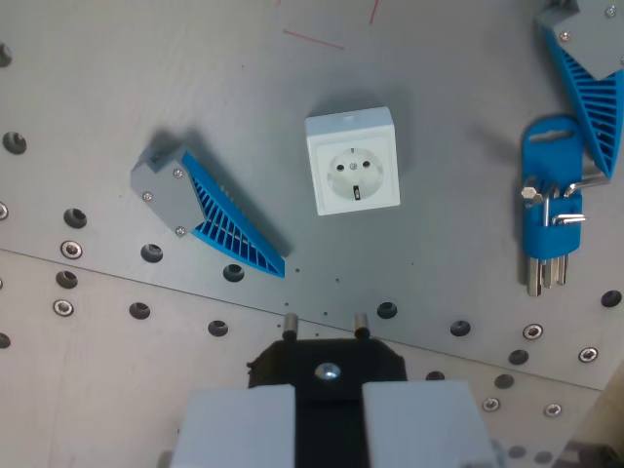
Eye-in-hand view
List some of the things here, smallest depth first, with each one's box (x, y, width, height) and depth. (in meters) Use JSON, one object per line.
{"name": "blue ribbed plastic finger", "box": [545, 31, 79, 146], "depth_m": 0.417}
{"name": "white power socket", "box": [305, 107, 95, 108], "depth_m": 0.426}
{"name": "blue ribbed plastic finger", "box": [182, 152, 103, 126], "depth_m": 0.464}

